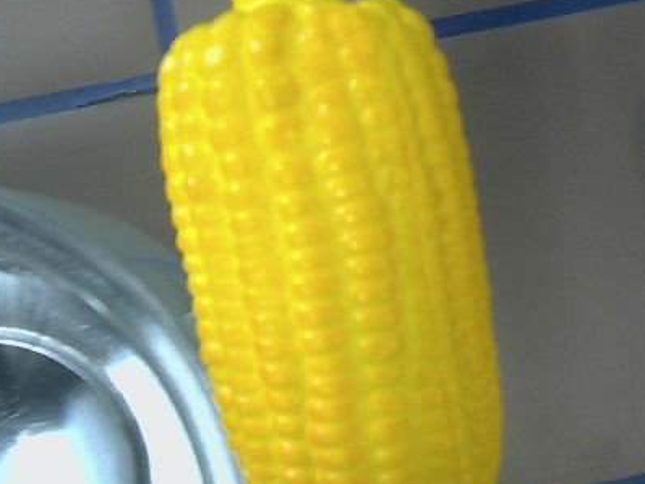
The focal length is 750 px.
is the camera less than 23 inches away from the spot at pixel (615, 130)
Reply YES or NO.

YES

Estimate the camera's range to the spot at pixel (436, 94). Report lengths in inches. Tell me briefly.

Depth: 4.8 inches.

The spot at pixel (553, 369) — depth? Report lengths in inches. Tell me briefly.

Depth: 14.3 inches.

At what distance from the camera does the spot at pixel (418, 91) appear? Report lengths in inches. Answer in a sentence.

It's about 4.6 inches away.

